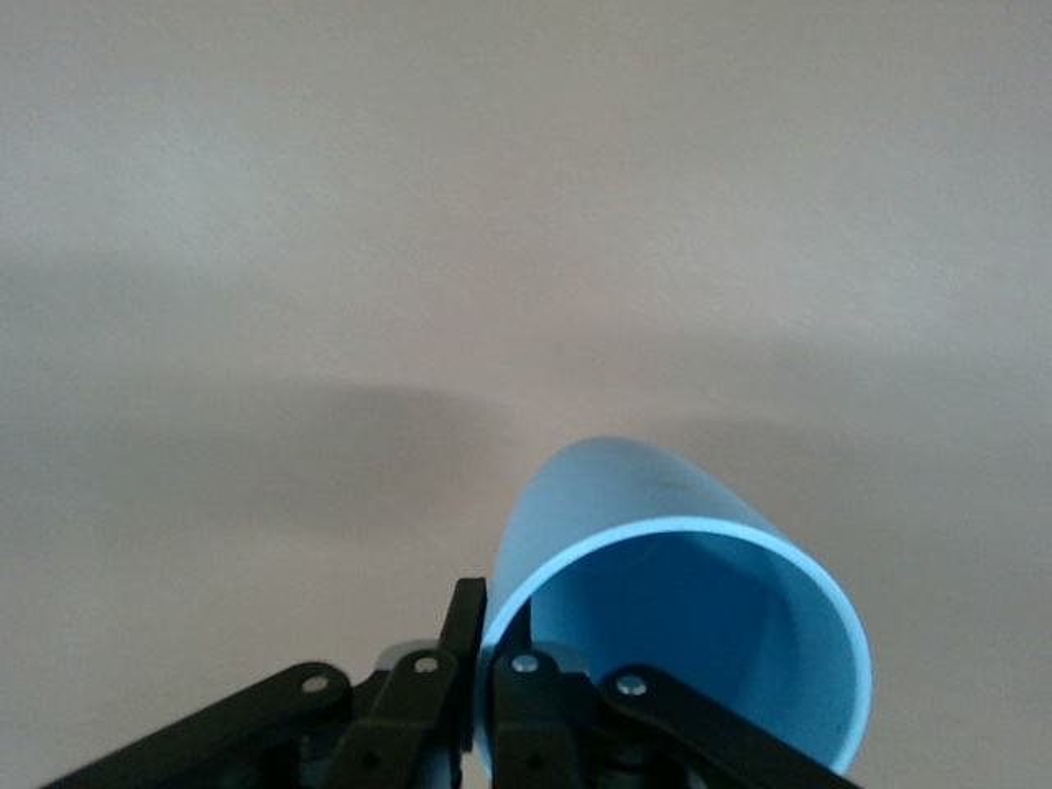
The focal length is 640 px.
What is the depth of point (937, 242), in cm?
32.3
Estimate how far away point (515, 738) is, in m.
0.09
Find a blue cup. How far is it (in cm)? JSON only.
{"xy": [684, 615], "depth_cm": 19.2}
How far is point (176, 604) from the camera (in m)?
0.33
